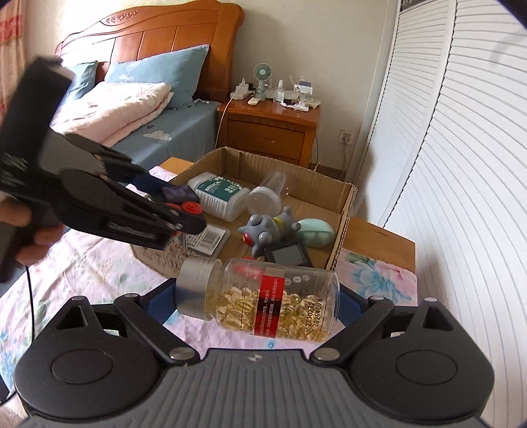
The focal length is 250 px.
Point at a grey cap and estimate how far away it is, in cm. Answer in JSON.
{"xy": [195, 288], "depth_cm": 11.7}
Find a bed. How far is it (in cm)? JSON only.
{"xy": [131, 109], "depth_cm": 84.1}
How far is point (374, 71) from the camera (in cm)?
106.1
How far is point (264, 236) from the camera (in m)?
0.30
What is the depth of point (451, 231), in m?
0.37
